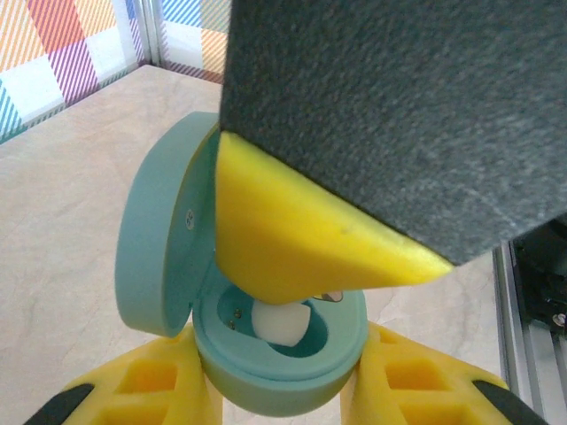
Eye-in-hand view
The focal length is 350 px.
Q1. Compute the depth of the open charging case at pixel (292, 381) in camera coordinates.
A1. 6.3 cm

Q2. Compute the depth of the spot at (121, 112) in camera coordinates.
A2. 61.0 cm

Q3. Compute the depth of the spot at (169, 98) in camera coordinates.
A3. 65.6 cm

Q4. Compute the depth of the spot at (255, 362) in camera coordinates.
A4. 6.3 cm

Q5. Compute the depth of the spot at (537, 390) in camera coordinates.
A5. 32.4 cm

Q6. Compute the depth of the spot at (102, 146) in camera coordinates.
A6. 53.3 cm

Q7. what is distance between the spot at (169, 98) and the open charging case at pixel (292, 381)
A7. 67.6 cm

